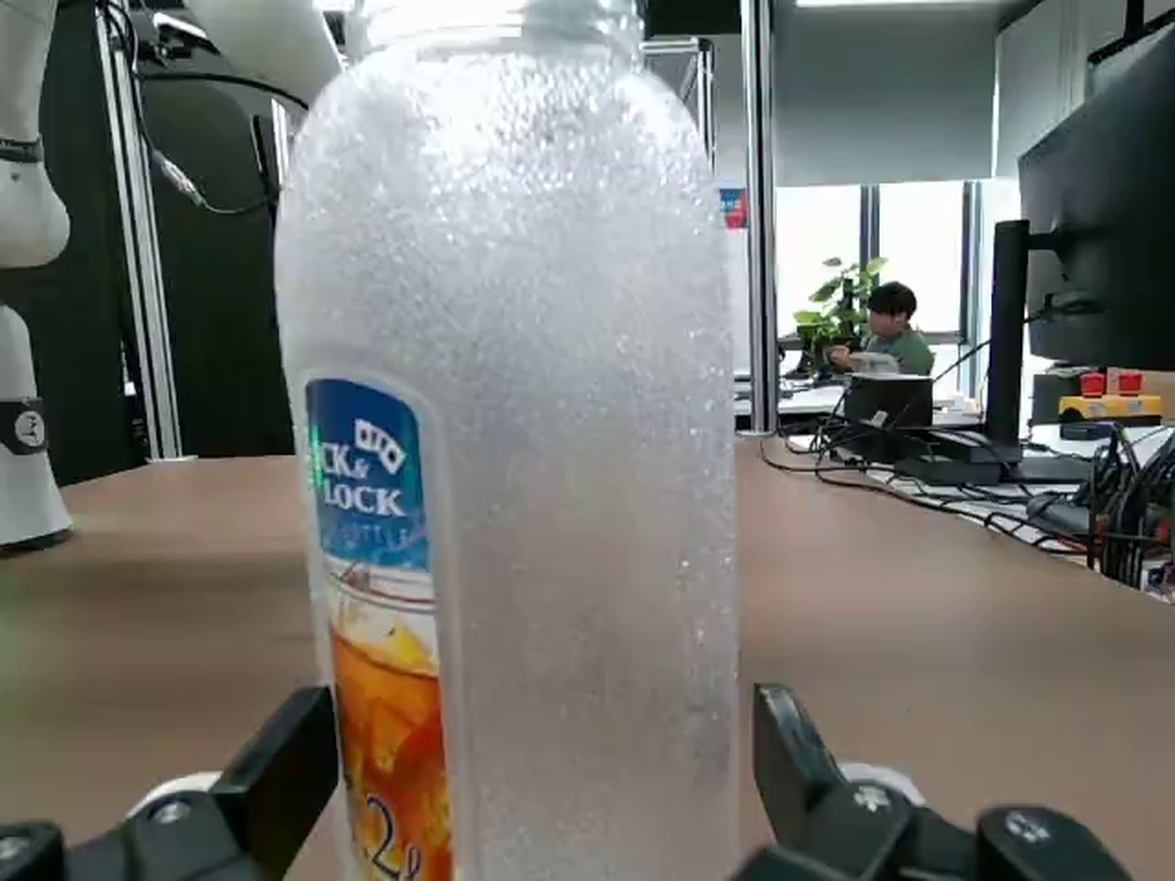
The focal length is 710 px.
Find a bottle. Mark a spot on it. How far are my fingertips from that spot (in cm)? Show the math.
Where the fingertips would meet: at (551, 692), depth ≈ 15.6 cm
Bottle: at (524, 443), depth ≈ 11.4 cm
Forward = object depth - fingertip depth = 11.4 - 15.6 = -4.2 cm
Right of the fingertips ≈ -0.2 cm
Down from the fingertips ≈ -5.5 cm
Total distance = √(forward² + right² + down²) = √((-4.2)² + (-0.2)² + (-5.5)²) = 6.9 cm
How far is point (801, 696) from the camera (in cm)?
36.3
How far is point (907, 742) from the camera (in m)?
0.316
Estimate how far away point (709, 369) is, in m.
0.127
